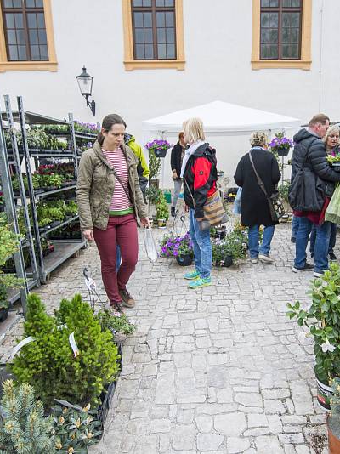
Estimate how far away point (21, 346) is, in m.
2.100
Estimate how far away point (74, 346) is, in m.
2.121
